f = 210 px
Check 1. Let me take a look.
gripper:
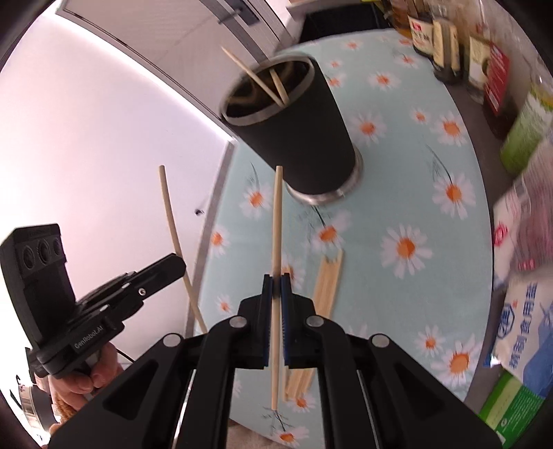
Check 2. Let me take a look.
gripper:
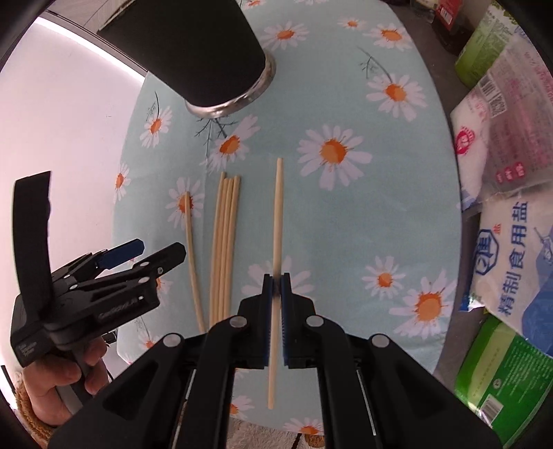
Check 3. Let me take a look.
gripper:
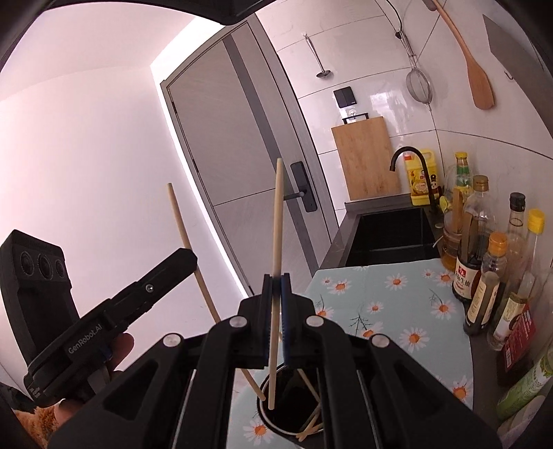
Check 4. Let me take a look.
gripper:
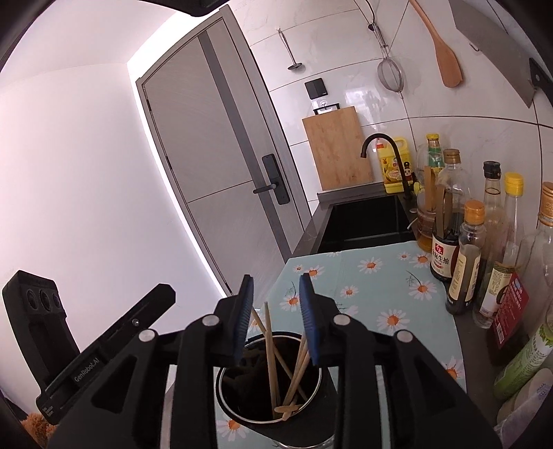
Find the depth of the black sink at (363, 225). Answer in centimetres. Approx. 93.0 centimetres.
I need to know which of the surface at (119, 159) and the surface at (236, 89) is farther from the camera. The surface at (119, 159).
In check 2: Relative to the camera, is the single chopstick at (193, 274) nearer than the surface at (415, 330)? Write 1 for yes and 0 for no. 0
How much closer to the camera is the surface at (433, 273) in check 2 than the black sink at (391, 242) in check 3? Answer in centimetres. 75.7 centimetres.
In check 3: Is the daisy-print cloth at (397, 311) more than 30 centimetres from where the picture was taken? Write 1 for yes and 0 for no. 1
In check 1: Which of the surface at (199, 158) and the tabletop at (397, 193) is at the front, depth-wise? The tabletop at (397, 193).
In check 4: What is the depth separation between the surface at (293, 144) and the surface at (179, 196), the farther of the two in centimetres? Approx. 45.2 centimetres.
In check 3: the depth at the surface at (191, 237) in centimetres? Approx. 146.9 centimetres.
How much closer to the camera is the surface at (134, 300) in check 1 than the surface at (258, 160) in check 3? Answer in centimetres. 106.4 centimetres.
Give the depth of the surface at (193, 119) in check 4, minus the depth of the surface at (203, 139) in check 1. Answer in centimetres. -43.7 centimetres.
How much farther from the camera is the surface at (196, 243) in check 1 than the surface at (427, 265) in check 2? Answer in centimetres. 144.6 centimetres.
